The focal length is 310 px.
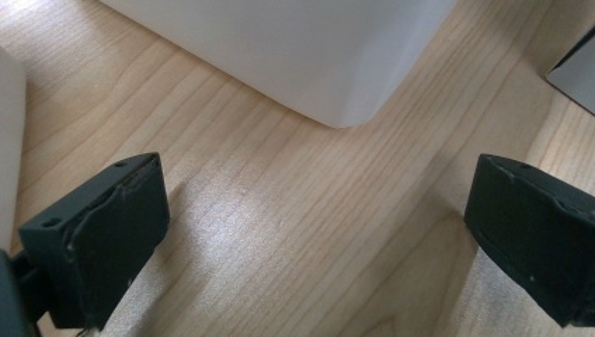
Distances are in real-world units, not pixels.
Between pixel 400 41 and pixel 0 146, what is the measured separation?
12.8 cm

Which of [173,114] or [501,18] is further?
[501,18]

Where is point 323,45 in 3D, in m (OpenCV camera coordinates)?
(0.007, -0.031, 0.077)

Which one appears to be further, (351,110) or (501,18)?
(501,18)

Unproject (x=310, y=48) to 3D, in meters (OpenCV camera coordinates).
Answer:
(0.003, -0.032, 0.080)

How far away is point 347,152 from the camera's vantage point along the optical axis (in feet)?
0.35

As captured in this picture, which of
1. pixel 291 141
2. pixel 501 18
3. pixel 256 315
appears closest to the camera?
pixel 256 315

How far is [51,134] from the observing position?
0.356 ft

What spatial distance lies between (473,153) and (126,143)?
0.12m

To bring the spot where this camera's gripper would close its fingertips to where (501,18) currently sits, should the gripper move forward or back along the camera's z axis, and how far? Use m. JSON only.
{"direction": "forward", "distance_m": 0.019}

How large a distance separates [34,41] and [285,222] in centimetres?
12.8

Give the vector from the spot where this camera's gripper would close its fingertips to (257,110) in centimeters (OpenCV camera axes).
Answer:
(-2.5, -2.9, 0.0)

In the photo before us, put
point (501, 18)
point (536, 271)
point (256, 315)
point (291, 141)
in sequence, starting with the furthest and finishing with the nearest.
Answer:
point (501, 18)
point (291, 141)
point (256, 315)
point (536, 271)

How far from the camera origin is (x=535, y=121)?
0.11 metres

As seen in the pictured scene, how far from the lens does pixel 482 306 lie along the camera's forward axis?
8.9cm

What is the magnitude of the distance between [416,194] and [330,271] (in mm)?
39

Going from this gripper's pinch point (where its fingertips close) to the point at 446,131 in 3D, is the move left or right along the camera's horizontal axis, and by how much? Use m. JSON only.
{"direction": "right", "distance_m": 0.045}

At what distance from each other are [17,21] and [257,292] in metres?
0.15

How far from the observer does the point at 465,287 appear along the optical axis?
91mm

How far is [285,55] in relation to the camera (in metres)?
0.09

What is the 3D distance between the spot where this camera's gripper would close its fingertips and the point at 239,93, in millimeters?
48

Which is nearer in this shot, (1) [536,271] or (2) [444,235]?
(1) [536,271]

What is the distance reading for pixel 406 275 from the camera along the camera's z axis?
9.3 centimetres

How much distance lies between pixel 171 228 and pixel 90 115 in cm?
5.5

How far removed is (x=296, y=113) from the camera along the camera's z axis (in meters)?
0.11

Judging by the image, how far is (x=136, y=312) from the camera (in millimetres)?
88

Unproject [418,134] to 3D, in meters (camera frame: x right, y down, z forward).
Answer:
(0.044, -0.013, 0.111)
